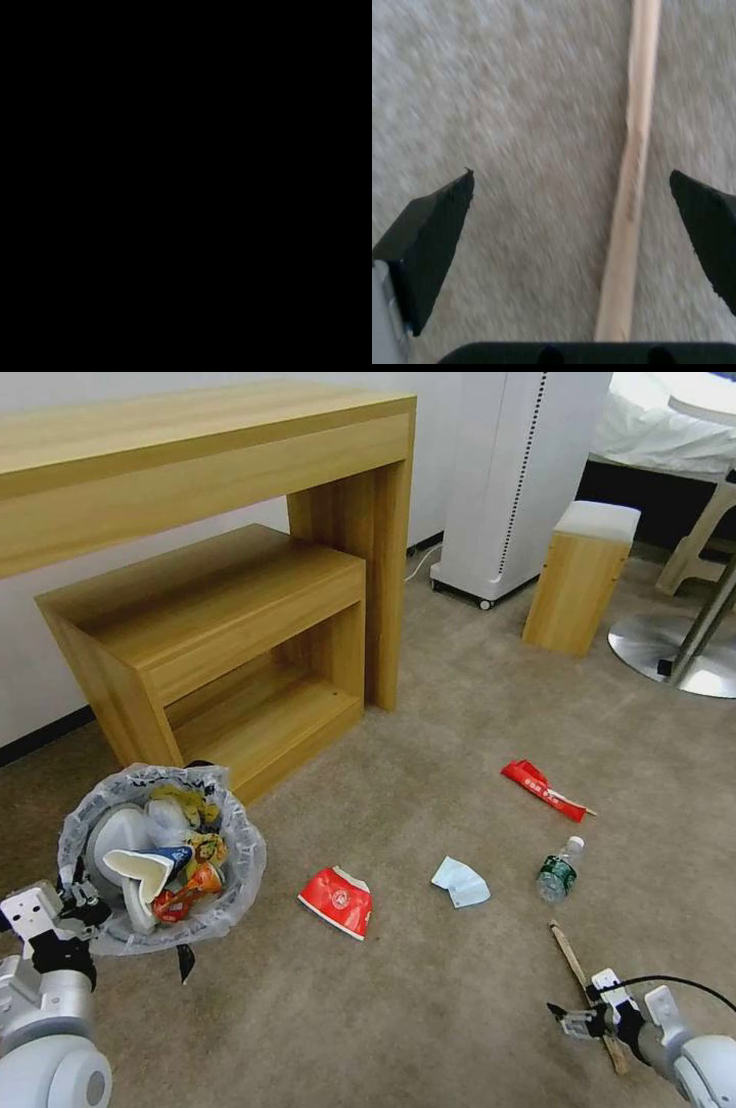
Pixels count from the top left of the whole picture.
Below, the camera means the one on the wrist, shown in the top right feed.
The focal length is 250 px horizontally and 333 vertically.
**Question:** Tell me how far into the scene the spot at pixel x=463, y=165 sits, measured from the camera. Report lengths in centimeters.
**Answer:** ~15.0cm

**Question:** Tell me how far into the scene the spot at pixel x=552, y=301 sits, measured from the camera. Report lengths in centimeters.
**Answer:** ~14.6cm

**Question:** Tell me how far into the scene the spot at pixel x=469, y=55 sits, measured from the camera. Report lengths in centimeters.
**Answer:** ~15.7cm

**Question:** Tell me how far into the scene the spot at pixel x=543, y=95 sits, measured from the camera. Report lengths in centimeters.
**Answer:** ~15.8cm

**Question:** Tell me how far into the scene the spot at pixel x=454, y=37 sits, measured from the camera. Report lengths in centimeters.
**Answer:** ~15.6cm

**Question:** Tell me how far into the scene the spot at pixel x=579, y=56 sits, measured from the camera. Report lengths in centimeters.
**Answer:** ~16.2cm

